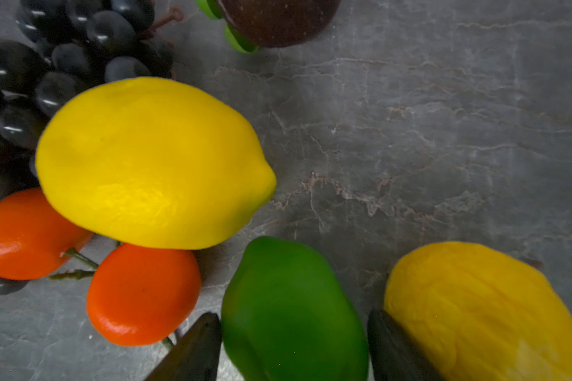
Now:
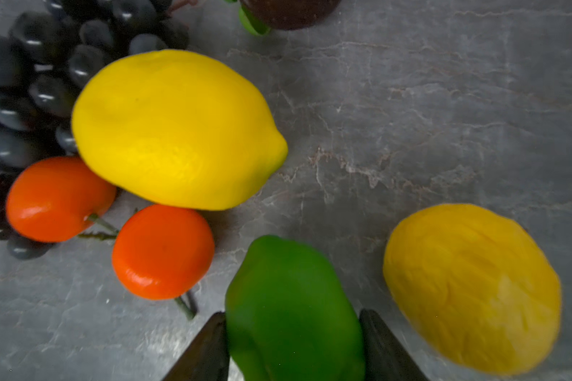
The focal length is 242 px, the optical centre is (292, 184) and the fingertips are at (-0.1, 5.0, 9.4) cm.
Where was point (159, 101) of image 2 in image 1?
[127, 139]
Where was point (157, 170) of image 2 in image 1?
[127, 216]
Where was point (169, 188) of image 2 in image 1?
[142, 233]
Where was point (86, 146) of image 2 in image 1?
[49, 189]
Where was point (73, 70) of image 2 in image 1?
[42, 100]
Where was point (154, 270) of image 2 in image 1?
[131, 317]
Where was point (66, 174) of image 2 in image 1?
[37, 211]
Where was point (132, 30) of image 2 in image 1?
[108, 53]
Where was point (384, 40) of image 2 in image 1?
[381, 56]
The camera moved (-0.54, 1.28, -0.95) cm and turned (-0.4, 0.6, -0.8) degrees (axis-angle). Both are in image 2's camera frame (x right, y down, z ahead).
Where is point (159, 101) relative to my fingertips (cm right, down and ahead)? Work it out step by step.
Same point in image 1: (127, 139)
Lens distortion: small
Corrected for the turn = (127, 139) rotated by (0.4, -0.6, 0.8) degrees = (124, 135)
Parallax in x = 124 − 159 = -35 px
Pixels from centre = 124 − 292 = -168 px
Depth = (focal length × move right − pixels from centre × move ahead) ÷ parallax = (242 × (-0.54) − (-168) × (-0.95)) ÷ (-35) = (-130.68 − 159.6) ÷ (-35) = -290.28 ÷ (-35) = 8.3 cm
Right of the camera ≈ -4.6 cm
Down from the camera ≈ -2.7 cm
From the fingertips = (right, down, depth) − fingertips = (-4.6, -2.7, 8.3) − (-0.1, 5.0, 9.4) = (-4.5, -7.7, -1.1) cm
Between the fingers? no
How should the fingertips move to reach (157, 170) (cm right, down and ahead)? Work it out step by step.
Same point in image 1: (127, 216)
Lens distortion: small
Corrected for the turn = (127, 216) rotated by (0.4, -0.6, 0.8) degrees = (123, 212)
Parallax in y = 212 − 170 = 42 px
Pixels from centre = 212 − 184 = 28 px
Depth = (focal length × move down − pixels from centre × move ahead) ÷ parallax = (242 × 1.28 − 28 × (-0.95)) ÷ 42 = (309.76 − (-26.6)) ÷ 42 = 336.36 ÷ 42 = 8.0 cm
Right of the camera = (x − centre x) × depth ÷ focal length = (157 − 292) × 8.0 ÷ 242 = -4.5 cm
Down from the camera = (y − centre y) × depth ÷ focal length = (170 − 184) × 8.0 ÷ 242 = -0.5 cm
From the fingertips = (right, down, depth) − fingertips = (-4.5, -0.5, 8.0) − (-0.1, 5.0, 9.4) = (-4.4, -5.5, -1.4) cm
Between the fingers? no
